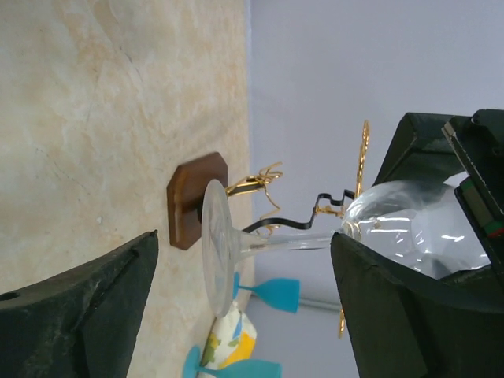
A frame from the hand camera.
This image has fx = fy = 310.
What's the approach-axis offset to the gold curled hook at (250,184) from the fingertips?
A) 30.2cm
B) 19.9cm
A
